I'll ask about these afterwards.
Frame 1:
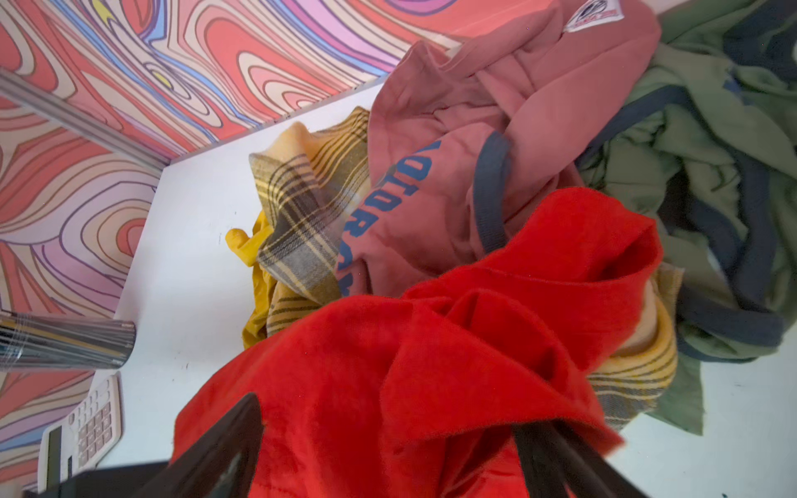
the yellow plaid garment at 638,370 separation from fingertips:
17.0 centimetres.
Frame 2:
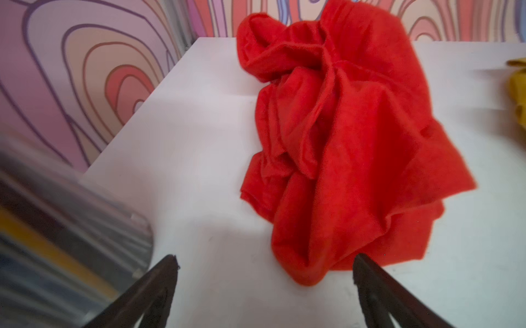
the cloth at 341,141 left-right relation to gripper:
Right.
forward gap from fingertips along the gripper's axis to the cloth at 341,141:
5.3 centimetres.
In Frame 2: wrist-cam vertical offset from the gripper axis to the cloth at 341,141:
4.3 centimetres up.
